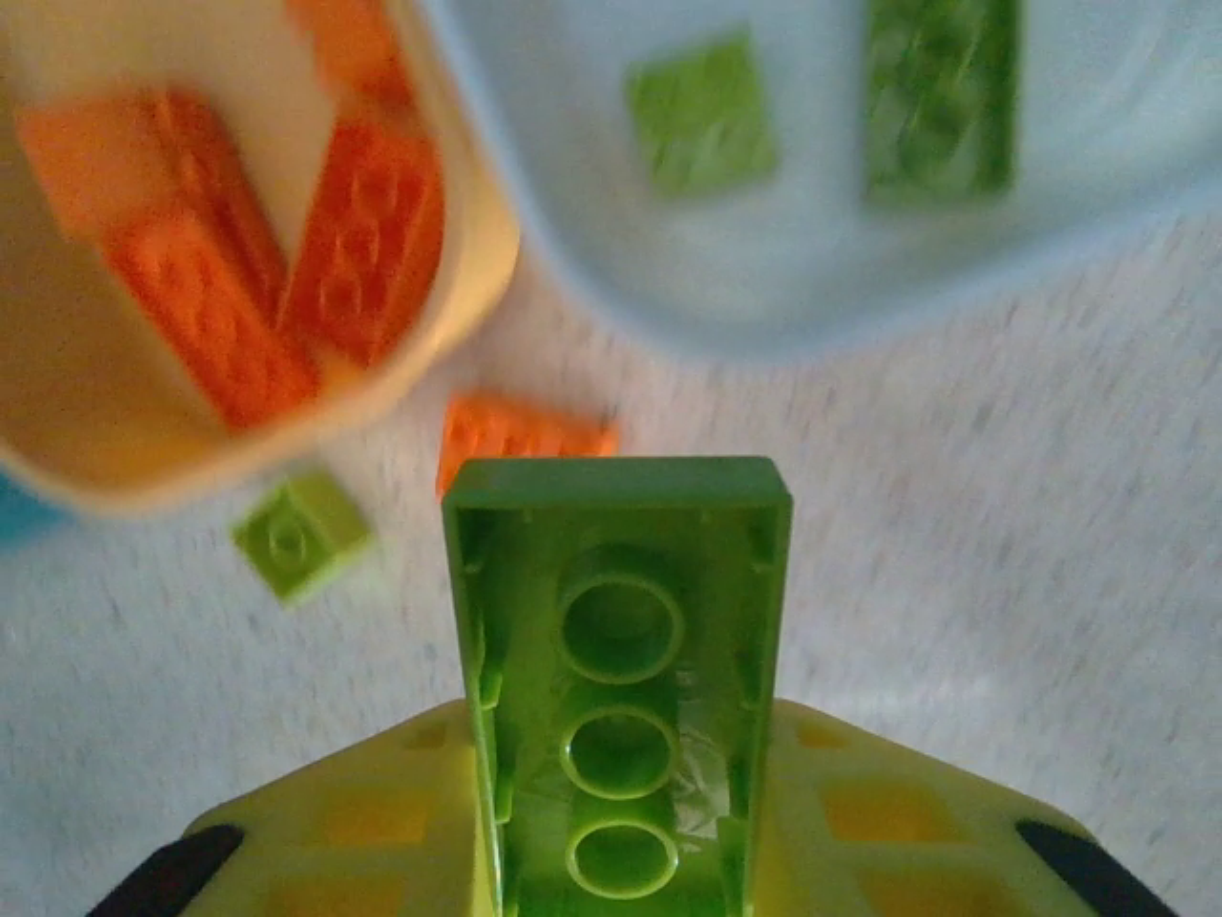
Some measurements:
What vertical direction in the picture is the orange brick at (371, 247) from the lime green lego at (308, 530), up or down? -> up
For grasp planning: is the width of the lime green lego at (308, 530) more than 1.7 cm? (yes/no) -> Yes.
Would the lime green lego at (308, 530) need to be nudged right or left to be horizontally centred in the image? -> right
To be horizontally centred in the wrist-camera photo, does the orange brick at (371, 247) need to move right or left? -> right
